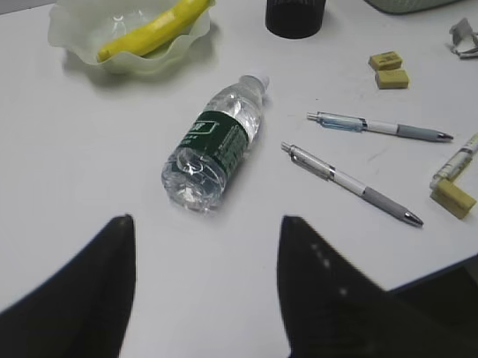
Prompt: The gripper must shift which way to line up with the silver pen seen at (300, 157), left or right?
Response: I'd say right.

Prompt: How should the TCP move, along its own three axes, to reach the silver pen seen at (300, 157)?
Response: In the gripper's frame, the offset from the fingertips to the silver pen seen at (300, 157) is 0.10 metres right, 0.11 metres down and 0.30 metres forward.

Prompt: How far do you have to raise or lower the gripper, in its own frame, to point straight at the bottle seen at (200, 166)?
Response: The up/down offset of the bottle seen at (200, 166) from the tool axis, in the tool frame, is 0.09 metres down.

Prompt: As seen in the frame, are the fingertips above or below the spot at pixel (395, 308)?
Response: In the frame, the fingertips are above the spot at pixel (395, 308).

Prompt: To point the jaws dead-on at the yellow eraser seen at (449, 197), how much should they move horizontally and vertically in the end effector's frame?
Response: Aligning the claw with the yellow eraser seen at (449, 197) in the gripper's own frame takes 0.22 metres right and 0.12 metres down.

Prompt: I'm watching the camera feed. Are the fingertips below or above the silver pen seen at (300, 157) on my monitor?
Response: In the shot, the fingertips are below the silver pen seen at (300, 157).

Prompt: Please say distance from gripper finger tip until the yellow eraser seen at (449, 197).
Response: Around 0.35 metres to the yellow eraser seen at (449, 197).

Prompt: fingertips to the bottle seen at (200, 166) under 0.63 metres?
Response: Yes

